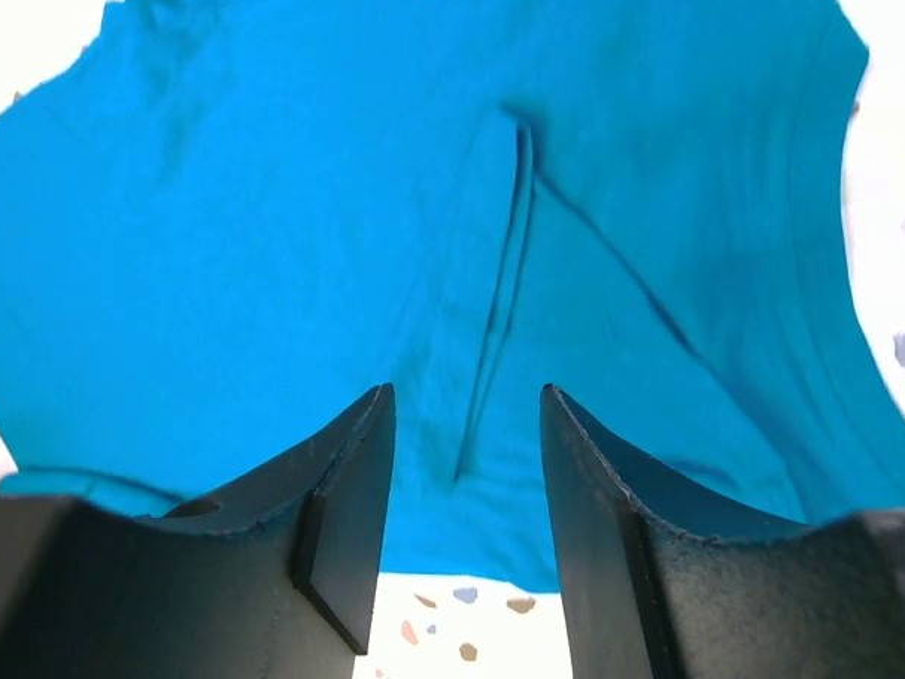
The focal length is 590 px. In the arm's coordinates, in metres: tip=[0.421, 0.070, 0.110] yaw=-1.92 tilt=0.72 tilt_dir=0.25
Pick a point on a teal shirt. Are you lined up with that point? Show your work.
Teal shirt: pixel (355, 188)
Where the gripper would land if lowered straight down: (576, 310)
Gap right in the picture ≈ -0.101 m
Gap up in the picture ≈ 0.044 m
Picture right, in the arm's axes = (cos(yaw), sin(yaw)) = (cos(-1.92), sin(-1.92)) = (-0.342, -0.940)
Picture up, in the arm's axes = (-sin(yaw), cos(yaw)) = (0.940, -0.342)
Move = gap right · picture right + gap up · picture up = -0.101 · (-0.342, -0.940) + 0.044 · (0.940, -0.342) = (0.076, 0.080) m
Goal = tip + move = (0.421, 0.070) + (0.076, 0.080) = (0.497, 0.150) m
Distance to move = √(0.076² + 0.080²) = 0.110 m
Lined up (within 0.02 m)? 0.110 ≥ 0.02, so no
